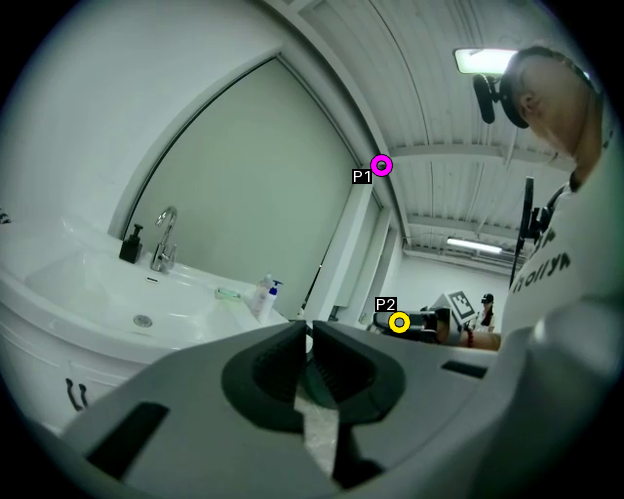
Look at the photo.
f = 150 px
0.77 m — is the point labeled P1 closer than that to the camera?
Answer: no
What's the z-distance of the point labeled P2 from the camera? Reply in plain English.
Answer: That's 0.21 m.
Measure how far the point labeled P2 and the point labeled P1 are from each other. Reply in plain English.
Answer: It's about 2.21 m.
